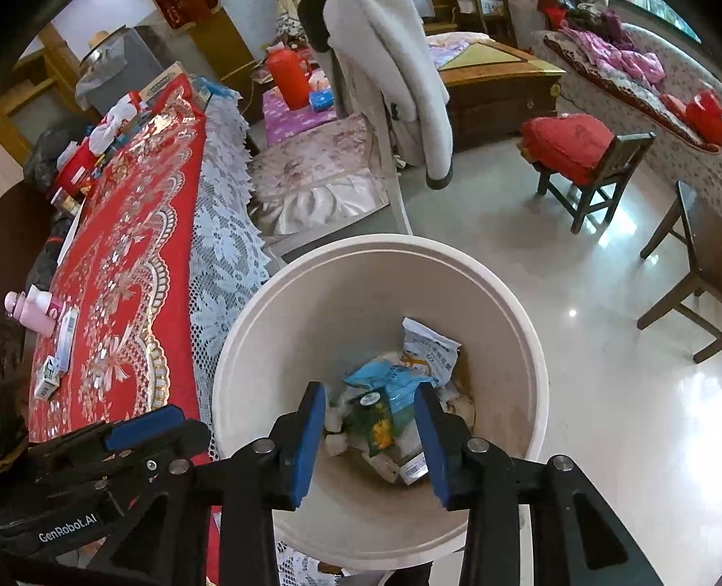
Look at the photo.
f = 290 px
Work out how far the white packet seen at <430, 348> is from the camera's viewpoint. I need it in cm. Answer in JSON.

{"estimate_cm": 35.8}

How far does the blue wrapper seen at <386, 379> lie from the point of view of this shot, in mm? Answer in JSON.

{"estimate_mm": 390}

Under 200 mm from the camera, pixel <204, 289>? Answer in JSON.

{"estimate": false}

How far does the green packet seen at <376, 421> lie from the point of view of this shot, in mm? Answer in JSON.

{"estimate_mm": 330}

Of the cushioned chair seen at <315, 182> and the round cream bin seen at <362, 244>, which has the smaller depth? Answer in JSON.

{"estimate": "round cream bin"}

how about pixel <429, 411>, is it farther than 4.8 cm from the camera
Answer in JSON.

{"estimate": true}

